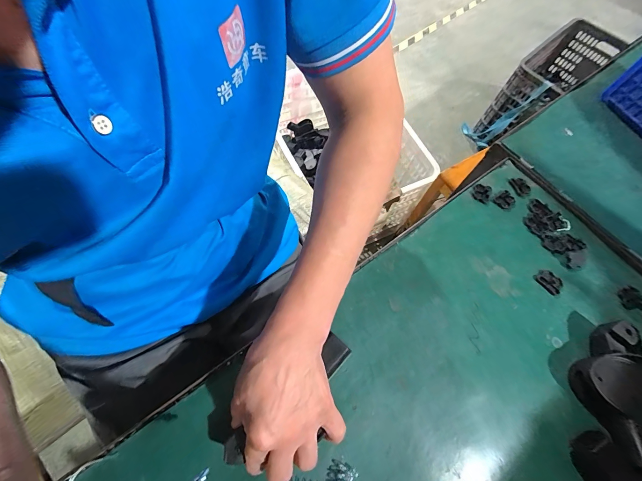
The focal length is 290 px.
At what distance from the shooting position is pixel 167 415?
0.969 ft

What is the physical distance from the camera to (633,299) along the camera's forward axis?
380 mm

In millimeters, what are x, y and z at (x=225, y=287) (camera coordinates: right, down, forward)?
(-125, 62, 381)

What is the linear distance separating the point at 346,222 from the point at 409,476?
0.266m

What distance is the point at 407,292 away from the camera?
36.9cm

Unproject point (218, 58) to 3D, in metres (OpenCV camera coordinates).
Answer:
(-0.061, -0.109, 0.175)

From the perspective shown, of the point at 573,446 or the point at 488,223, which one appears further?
the point at 488,223

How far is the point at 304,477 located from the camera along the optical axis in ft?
0.931

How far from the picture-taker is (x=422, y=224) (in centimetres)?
41.5

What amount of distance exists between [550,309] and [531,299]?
2.5cm

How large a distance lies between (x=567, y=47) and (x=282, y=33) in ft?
6.477

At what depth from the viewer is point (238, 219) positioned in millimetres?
345

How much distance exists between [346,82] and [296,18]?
5.9cm

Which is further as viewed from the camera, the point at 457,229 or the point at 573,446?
the point at 457,229

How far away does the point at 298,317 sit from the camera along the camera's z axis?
23.8 centimetres

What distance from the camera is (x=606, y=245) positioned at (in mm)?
413

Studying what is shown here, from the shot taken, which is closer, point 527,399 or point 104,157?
point 104,157

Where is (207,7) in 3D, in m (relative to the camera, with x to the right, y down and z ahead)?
(-0.061, -0.125, 0.156)

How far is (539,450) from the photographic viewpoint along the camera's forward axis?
12.02 inches

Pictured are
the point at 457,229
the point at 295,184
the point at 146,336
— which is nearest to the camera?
the point at 146,336

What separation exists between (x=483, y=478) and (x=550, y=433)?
90 mm

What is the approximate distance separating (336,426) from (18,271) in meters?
0.315

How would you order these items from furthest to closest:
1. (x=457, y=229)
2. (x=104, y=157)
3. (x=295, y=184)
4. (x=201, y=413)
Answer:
1. (x=295, y=184)
2. (x=457, y=229)
3. (x=201, y=413)
4. (x=104, y=157)
